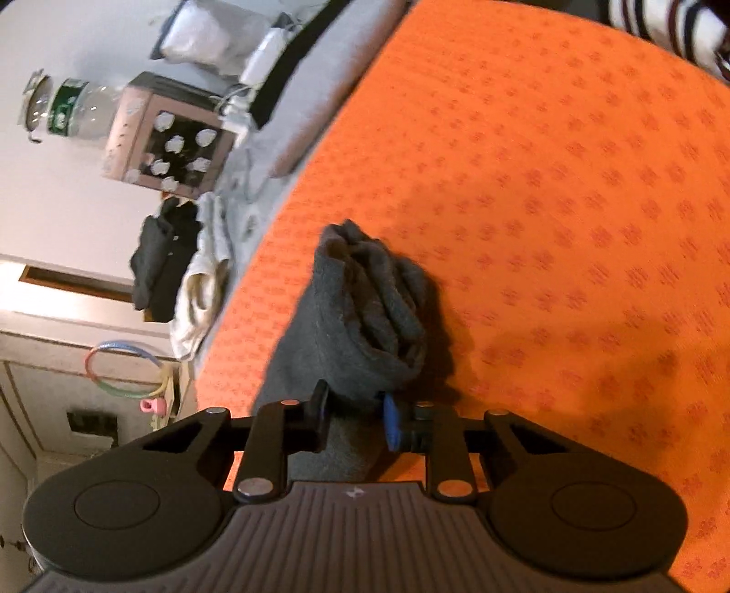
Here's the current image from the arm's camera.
i need the depth for the surface at 256,246
Tell me briefly.
Looks like 48 cm.

Give me the depth of the surface at 244,314. Tell me briefly.
Estimated at 47 cm.

Check whether the surface at 485,356 lies at a greater depth than the surface at 330,170. Write 1 for yes and 0 for no.
0

How far from the camera would you say the surface at 621,286 is? Tell me briefly.
The depth is 12 cm.

